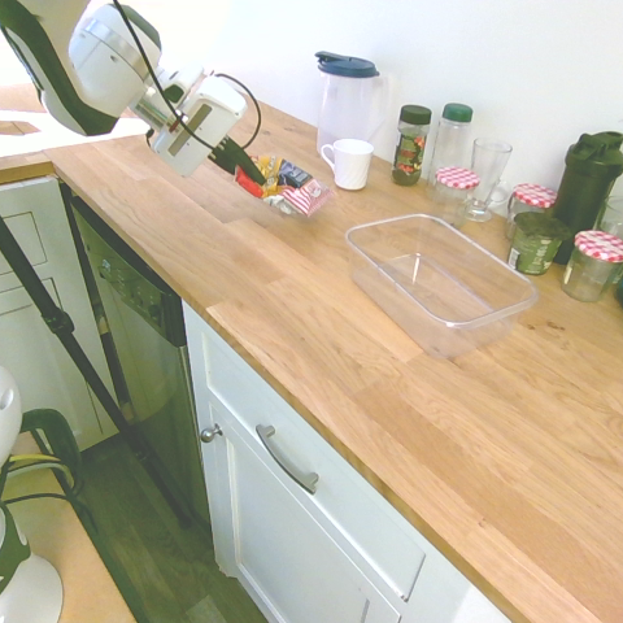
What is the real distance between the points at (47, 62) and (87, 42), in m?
0.126
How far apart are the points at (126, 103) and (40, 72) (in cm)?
13.2
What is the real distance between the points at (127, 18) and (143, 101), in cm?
13.0
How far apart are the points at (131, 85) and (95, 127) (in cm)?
7.6
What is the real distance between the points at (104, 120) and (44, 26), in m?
0.174
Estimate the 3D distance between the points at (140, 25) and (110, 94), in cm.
9.7
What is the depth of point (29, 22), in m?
0.494
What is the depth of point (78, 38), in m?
0.651
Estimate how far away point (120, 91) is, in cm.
67.1
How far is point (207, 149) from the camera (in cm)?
83.8
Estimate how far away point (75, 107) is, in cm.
63.0
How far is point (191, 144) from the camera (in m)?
0.836
